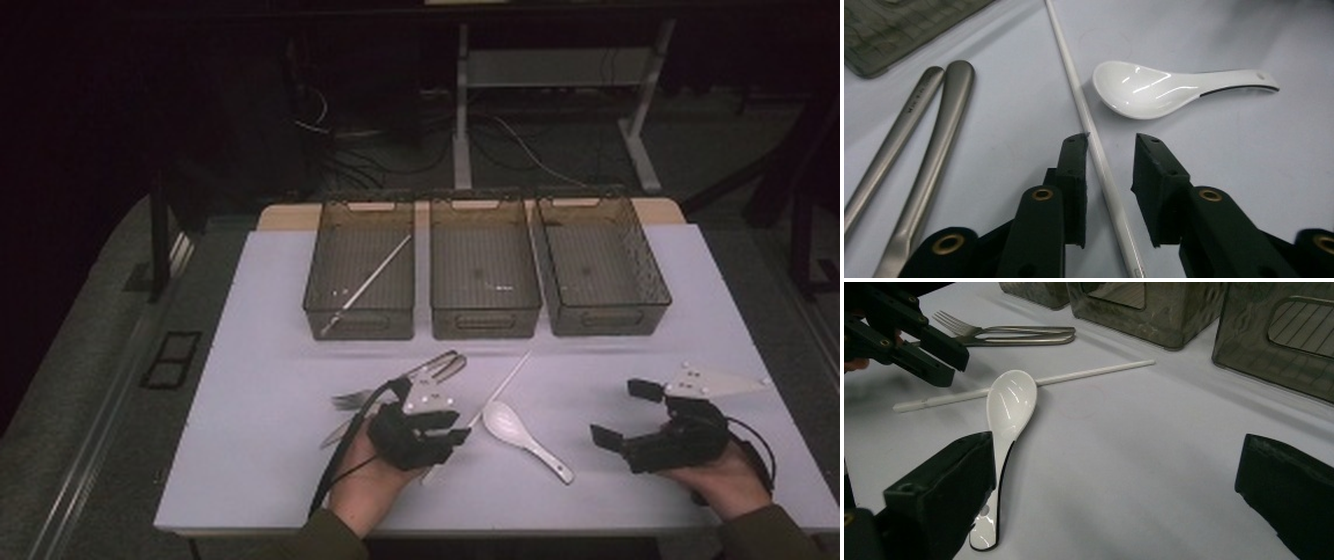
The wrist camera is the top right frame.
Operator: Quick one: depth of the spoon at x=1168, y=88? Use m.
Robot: 0.157 m
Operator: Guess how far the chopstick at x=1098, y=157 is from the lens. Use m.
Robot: 0.142 m
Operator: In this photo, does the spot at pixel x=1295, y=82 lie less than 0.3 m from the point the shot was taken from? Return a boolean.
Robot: True
